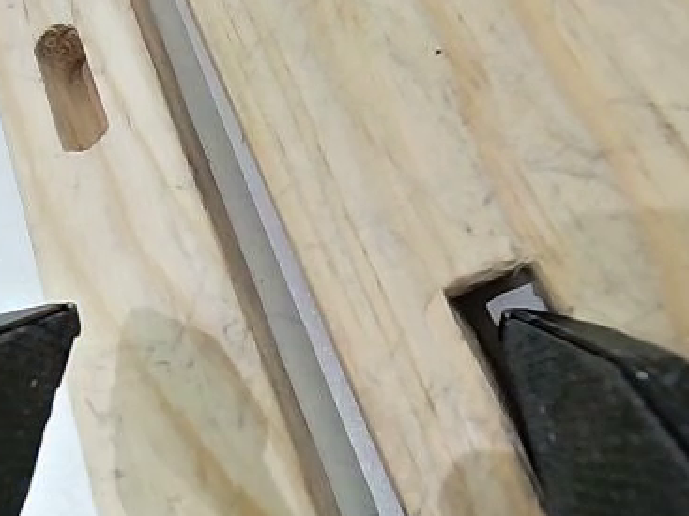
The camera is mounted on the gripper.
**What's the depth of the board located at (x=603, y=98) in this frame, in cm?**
10.8 centimeters

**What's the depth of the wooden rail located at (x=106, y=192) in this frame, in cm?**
11.7 centimeters

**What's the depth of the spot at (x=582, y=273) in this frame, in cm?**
9.8 centimeters

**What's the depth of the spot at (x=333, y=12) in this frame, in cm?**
12.2 centimeters

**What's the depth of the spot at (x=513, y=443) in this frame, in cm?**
8.8 centimeters

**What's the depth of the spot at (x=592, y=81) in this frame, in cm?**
11.0 centimeters

